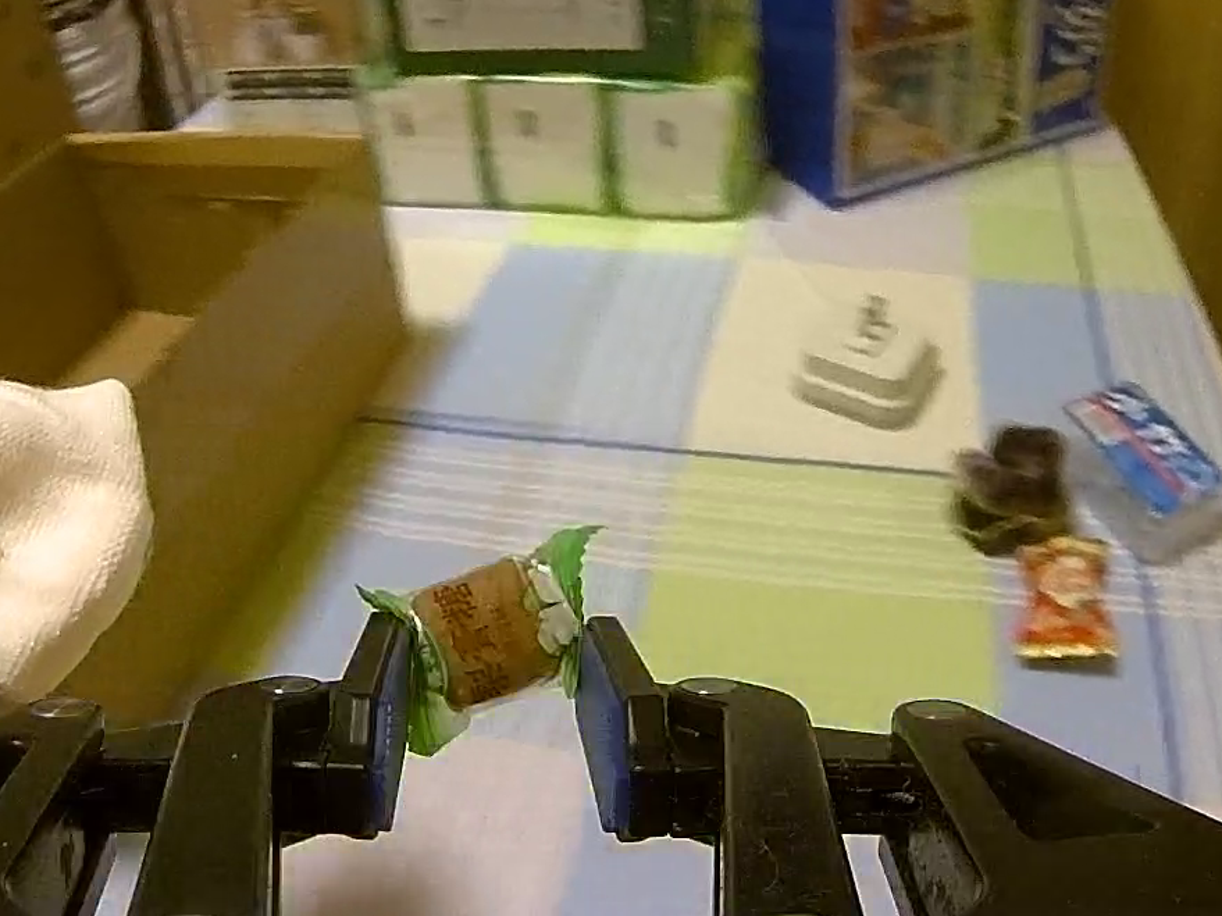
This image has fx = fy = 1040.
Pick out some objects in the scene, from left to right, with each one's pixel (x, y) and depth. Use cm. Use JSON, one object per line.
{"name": "dark brown object", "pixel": [1011, 495], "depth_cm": 41.0}
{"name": "red candy packet", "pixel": [1065, 617], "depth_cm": 36.9}

